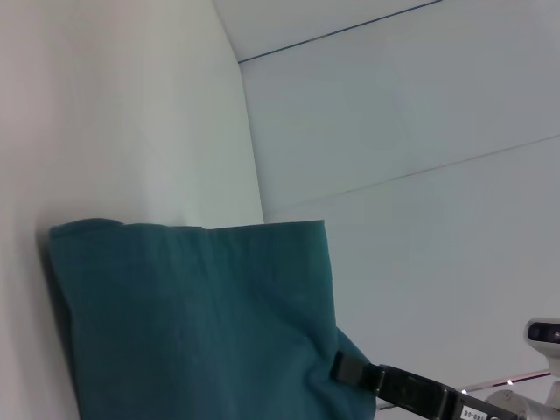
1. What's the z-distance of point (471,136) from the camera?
93.8 centimeters
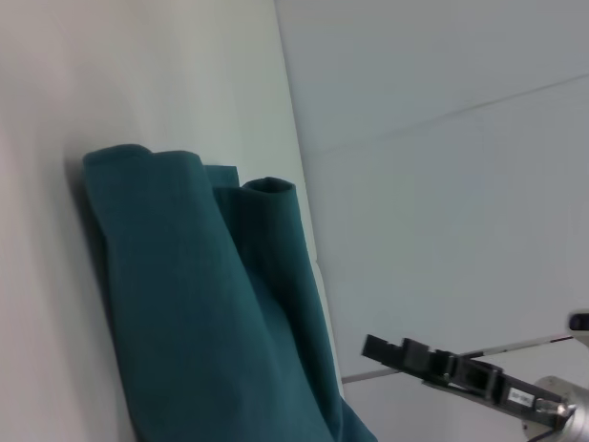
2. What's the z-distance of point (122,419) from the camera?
26.7 centimeters
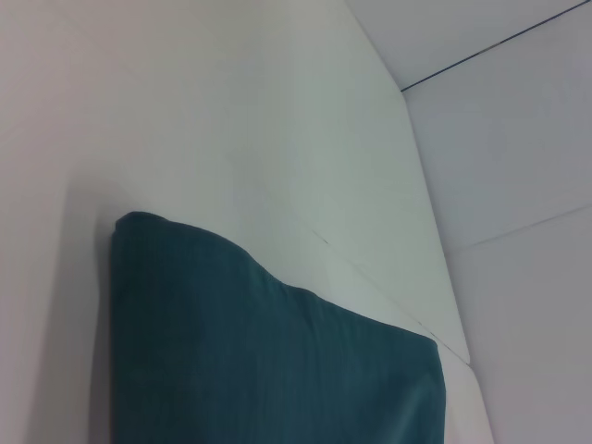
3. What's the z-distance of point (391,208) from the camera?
77.1 centimeters
